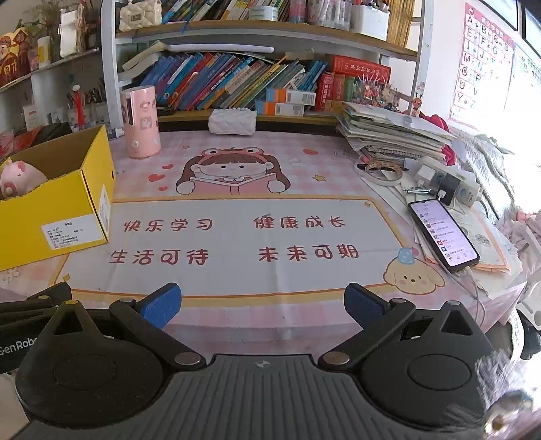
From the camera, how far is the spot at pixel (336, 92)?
744 mm.
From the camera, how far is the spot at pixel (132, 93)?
427 mm.
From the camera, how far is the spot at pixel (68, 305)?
69 mm.
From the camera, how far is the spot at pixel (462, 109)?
872 mm.
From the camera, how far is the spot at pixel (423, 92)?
595 mm.
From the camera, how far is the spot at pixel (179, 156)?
531 mm.
